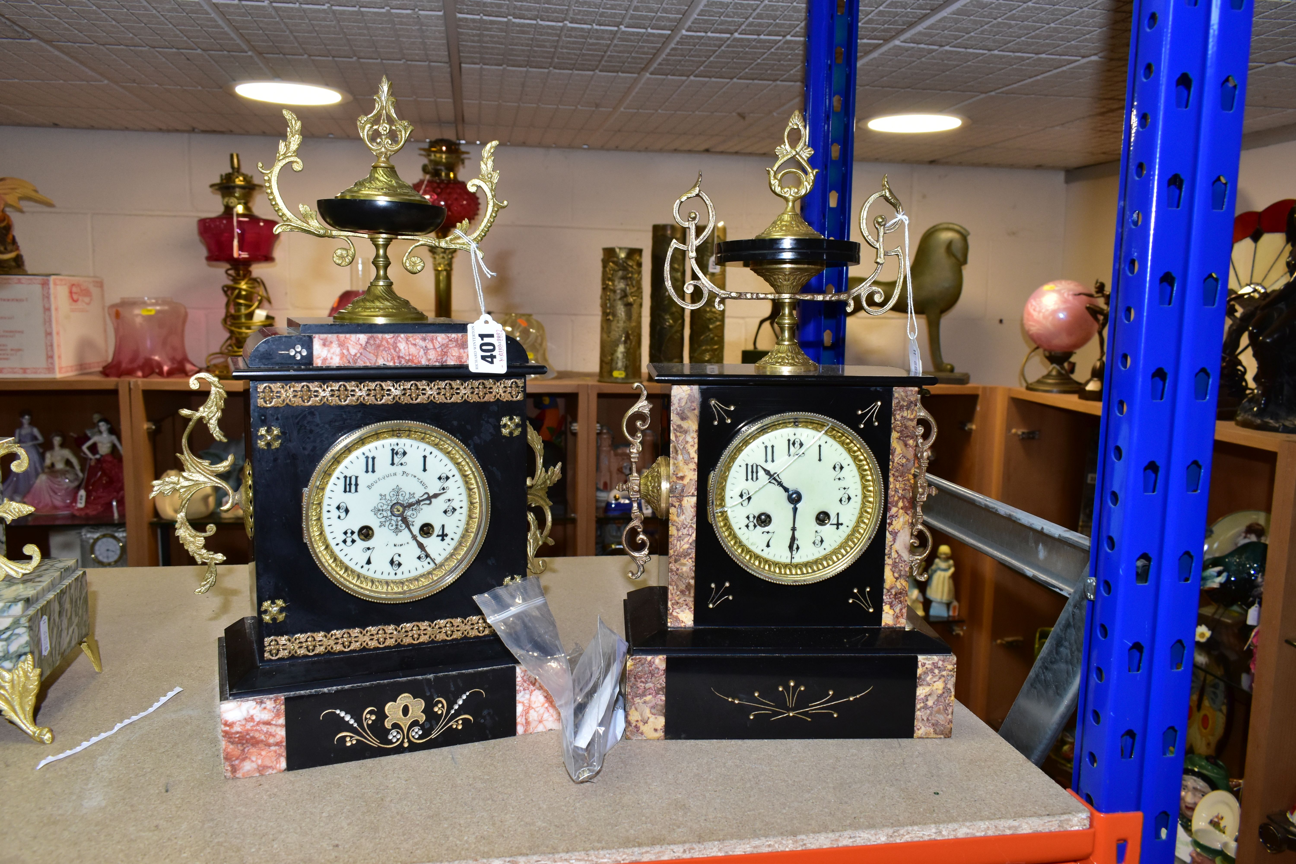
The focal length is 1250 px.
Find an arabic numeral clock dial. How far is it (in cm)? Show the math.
Pixel: (397, 510)
Opposite edges: (315, 560), (476, 461)
Size in the image = sqrt((476 - 315)**2 + (560 - 461)**2) = 189 px
Physical size ~ 12.8 cm
Distance from the camera = focal length * physical size / size in the image = 1250 * 12.8 / 189 = 84.7 cm
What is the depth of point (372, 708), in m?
0.820
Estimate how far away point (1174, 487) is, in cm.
75.6
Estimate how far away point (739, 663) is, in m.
0.854
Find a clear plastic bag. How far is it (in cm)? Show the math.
Pixel: (564, 672)
Opposite edges: (509, 584), (610, 748)
Size in the image = sqrt((610 - 509)**2 + (748 - 584)**2) = 193 px
Physical size ~ 13.0 cm
Distance from the camera = focal length * physical size / size in the image = 1250 * 13.0 / 193 = 84.2 cm
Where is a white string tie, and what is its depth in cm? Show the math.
Pixel: (910, 289)
Opposite edges: (899, 211), (916, 375)
Size in the image = sqrt((916 - 899)**2 + (375 - 211)**2) = 165 px
Physical size ~ 11.8 cm
Distance from the camera = focal length * physical size / size in the image = 1250 * 11.8 / 165 = 89.4 cm
